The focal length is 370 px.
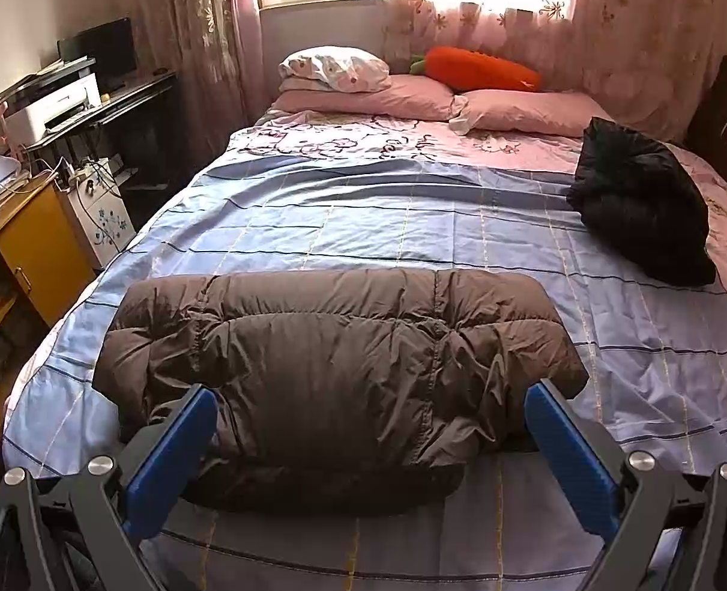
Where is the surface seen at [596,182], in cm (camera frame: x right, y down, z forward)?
(54.5, -26.3, 70.8)

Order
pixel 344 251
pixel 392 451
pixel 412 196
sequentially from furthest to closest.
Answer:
pixel 412 196 → pixel 344 251 → pixel 392 451

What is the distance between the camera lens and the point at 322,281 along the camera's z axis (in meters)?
0.484

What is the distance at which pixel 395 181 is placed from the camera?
958 mm

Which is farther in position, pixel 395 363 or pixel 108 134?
pixel 108 134

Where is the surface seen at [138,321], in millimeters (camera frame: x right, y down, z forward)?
(-325, 39, 459)

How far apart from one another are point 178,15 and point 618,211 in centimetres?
222.0

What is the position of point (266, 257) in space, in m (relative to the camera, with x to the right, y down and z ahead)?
(-0.199, -0.077, 0.737)

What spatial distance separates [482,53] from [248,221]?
141.2 cm

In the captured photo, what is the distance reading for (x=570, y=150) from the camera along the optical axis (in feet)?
3.733

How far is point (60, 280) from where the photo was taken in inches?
48.39

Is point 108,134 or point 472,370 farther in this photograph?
point 108,134

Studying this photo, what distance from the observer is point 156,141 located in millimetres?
1796

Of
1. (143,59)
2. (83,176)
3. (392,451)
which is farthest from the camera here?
(143,59)

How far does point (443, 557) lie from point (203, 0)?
2.208 m

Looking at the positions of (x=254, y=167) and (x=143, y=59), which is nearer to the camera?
(x=254, y=167)

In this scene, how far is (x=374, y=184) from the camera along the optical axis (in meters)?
0.953

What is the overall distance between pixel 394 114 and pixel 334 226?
822 mm

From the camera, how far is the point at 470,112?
1.246 metres

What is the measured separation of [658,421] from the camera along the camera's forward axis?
16.20 inches

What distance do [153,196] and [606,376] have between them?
2469mm

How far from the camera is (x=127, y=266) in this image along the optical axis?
28.69 inches

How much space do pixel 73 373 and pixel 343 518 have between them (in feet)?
1.831
